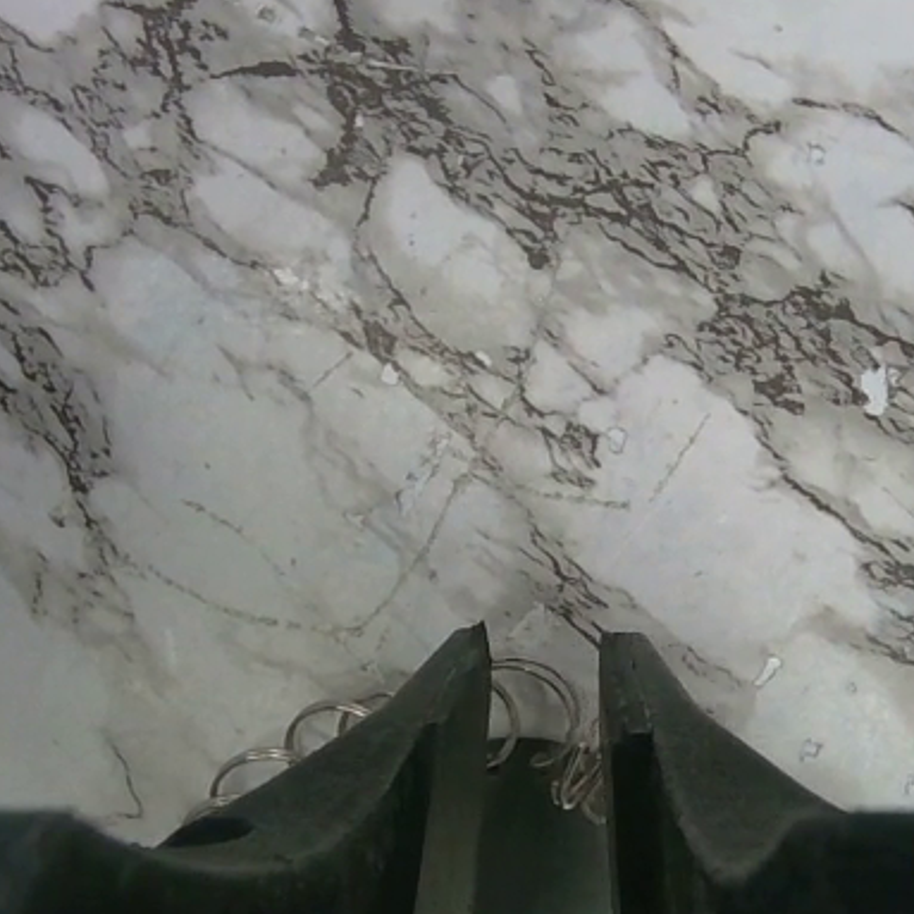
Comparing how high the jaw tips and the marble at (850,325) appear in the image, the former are lower.
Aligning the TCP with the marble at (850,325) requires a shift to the right.
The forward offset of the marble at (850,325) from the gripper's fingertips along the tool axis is 62 mm.
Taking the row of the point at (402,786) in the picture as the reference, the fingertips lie above it.
